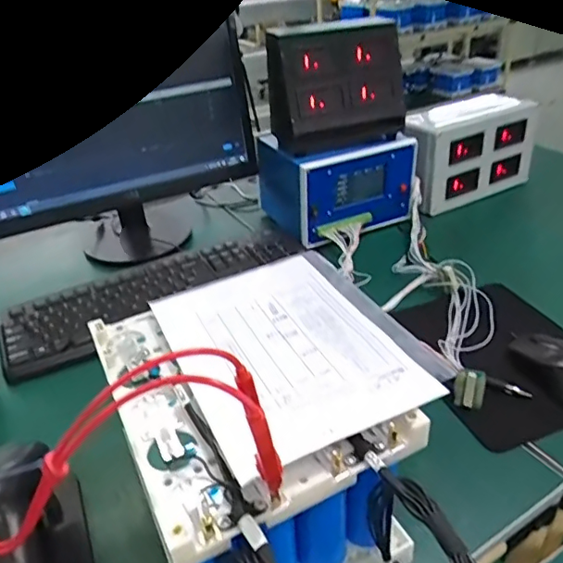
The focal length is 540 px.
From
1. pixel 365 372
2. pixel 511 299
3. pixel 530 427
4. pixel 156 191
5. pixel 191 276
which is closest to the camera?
pixel 365 372

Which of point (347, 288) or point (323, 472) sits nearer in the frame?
point (323, 472)

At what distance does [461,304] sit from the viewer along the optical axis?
679 millimetres

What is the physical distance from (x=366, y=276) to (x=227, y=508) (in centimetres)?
48.5

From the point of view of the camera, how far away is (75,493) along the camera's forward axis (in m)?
0.50

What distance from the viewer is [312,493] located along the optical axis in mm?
315

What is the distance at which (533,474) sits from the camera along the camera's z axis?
1.627 ft

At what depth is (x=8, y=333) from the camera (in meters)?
0.67

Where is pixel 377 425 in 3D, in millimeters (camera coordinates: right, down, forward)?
(63, 95, 353)

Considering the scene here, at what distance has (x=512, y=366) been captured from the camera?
1.912 feet

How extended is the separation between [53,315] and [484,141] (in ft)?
2.25

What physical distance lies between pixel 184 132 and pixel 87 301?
0.972ft

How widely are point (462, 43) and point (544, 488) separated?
7.935 feet

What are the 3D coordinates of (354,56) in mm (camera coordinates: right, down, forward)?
(99, -307, 729)

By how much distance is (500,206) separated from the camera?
3.074 ft

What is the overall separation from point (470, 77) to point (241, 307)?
245.5 centimetres

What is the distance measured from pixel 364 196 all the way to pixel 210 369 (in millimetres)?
491

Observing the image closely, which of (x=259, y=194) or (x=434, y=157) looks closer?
(x=434, y=157)

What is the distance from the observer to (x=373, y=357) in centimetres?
39.0

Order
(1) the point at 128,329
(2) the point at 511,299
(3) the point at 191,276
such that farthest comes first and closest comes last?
(3) the point at 191,276, (2) the point at 511,299, (1) the point at 128,329

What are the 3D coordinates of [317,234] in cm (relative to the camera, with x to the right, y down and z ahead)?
(5.3, -6.9, 79.3)

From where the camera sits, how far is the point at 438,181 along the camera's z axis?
2.744ft

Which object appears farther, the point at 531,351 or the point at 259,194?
the point at 259,194
